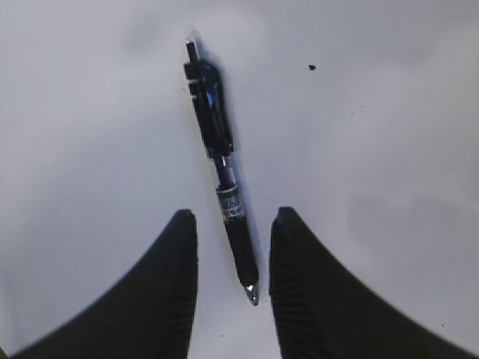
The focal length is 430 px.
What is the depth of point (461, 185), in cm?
21.7
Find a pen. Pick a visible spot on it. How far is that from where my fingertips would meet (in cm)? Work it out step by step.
Where the fingertips would meet: at (230, 221), depth ≈ 12.1 cm
Pen: at (202, 75), depth ≈ 20.3 cm
Forward = object depth - fingertip depth = 20.3 - 12.1 = 8.2 cm
Right of the fingertips ≈ -1.4 cm
Down from the fingertips ≈ -5.2 cm
Distance = √(forward² + right² + down²) = √(8.2² + (-1.4)² + (-5.2)²) = 9.8 cm
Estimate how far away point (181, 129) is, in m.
0.220
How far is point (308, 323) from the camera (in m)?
0.073
